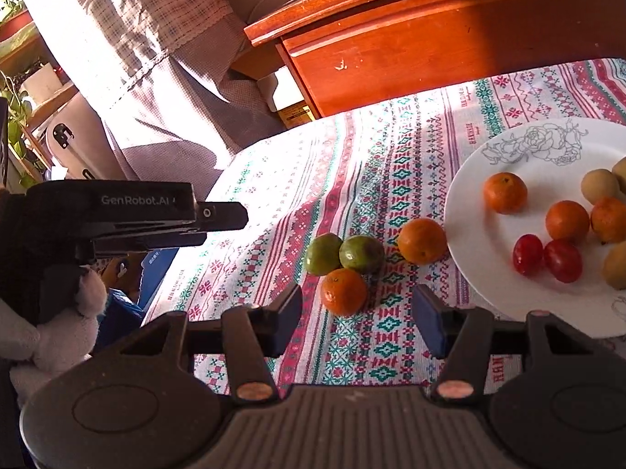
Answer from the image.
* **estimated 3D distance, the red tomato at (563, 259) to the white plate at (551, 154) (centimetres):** 12
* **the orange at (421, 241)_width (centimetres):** 3
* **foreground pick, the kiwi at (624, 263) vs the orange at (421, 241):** kiwi
